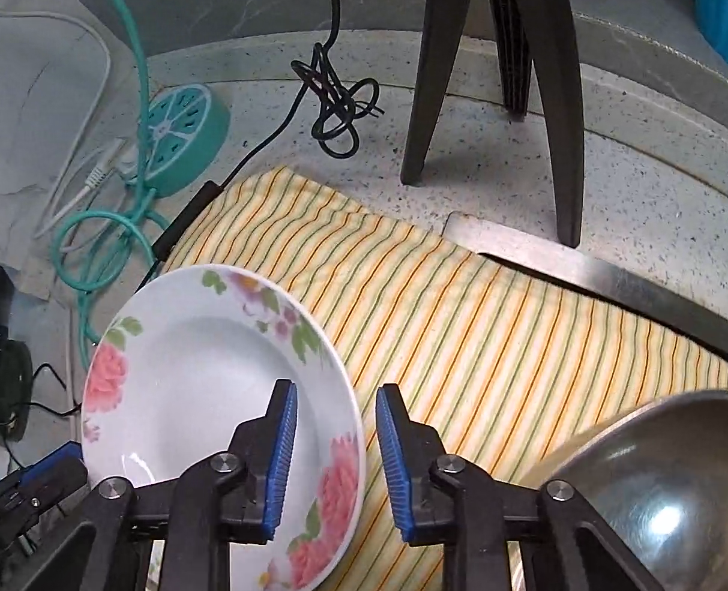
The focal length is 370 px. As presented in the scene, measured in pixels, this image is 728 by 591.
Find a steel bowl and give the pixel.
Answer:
(689, 495)

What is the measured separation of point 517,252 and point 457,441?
0.108 metres

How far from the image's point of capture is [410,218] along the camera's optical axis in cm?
22.2

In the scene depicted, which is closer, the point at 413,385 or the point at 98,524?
the point at 98,524

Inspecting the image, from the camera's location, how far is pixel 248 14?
9.06 inches

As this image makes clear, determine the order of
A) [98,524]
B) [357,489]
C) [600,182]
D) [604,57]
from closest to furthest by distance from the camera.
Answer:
1. [98,524]
2. [357,489]
3. [604,57]
4. [600,182]

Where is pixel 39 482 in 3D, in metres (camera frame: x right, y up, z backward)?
(-0.169, -0.100, -0.120)

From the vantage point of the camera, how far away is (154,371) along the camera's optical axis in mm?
187

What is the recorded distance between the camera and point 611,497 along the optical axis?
122mm

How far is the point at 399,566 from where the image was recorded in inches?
5.49

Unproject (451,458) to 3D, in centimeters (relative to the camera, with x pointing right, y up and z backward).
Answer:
(2.1, -3.8, -8.0)

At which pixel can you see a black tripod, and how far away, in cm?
(516, 54), 14.9 cm

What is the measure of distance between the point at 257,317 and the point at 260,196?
0.298 feet

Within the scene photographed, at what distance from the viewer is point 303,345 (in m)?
0.151

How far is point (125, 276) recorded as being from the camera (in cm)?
27.8

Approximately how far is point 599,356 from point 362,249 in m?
0.132

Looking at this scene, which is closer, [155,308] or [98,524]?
[98,524]

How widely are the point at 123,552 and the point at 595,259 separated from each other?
236mm

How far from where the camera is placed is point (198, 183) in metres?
0.282
